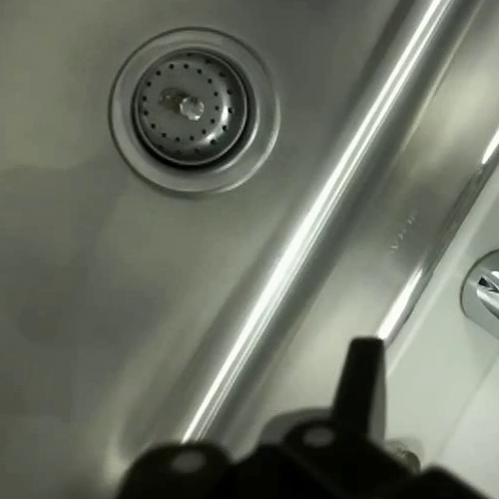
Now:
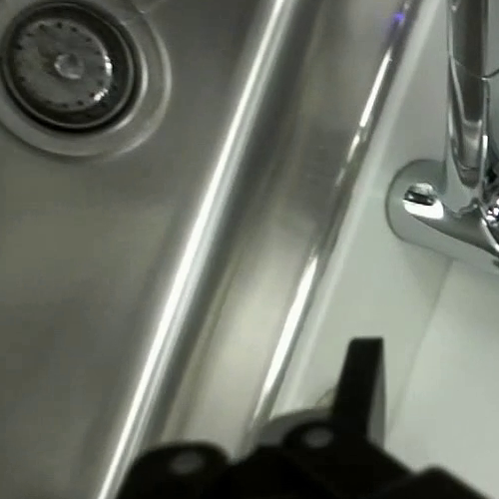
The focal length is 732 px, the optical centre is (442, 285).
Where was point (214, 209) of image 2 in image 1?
[301, 255]
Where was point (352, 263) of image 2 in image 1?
[424, 330]
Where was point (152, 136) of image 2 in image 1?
[255, 176]
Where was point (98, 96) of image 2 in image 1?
[209, 136]
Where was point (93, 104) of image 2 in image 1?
[203, 143]
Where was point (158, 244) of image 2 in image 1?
[241, 274]
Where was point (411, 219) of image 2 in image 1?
[480, 304]
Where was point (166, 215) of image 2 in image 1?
[254, 249]
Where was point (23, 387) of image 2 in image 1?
[96, 383]
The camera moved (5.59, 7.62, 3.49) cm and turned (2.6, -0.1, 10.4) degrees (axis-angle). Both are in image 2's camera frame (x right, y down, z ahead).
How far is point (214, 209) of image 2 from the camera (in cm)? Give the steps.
Match in image 1: (301, 255)
Lens distortion: small
With the camera's turn undone = (301, 255) rotated by (-2.6, 0.1, -10.4) degrees = (302, 314)
Parallax in y = 314 - 209 = 105 px
Pixels from centre = 314 - 285 = 29 px
Depth = (focal length * move down - pixels from centre * move ahead) / parallax = (732 * 7.62 - 29 * 3.49) / 105 = (5577.84 - 101.21) / 105 = 5476.63 / 105 = 52.2 cm
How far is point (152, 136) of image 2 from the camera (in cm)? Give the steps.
Match in image 1: (255, 176)
Lens distortion: small
With the camera's turn undone = (255, 176) rotated by (-2.6, 0.1, -10.4) degrees = (244, 245)
Parallax in y = 245 - 136 = 109 px
Pixels from centre = 245 - 285 = -40 px
Depth = (focal length * move down - pixels from centre * move ahead) / parallax = (732 * 7.62 - (-40) * 3.49) / 109 = (5577.84 - (-139.6)) / 109 = 5717.44 / 109 = 52.5 cm
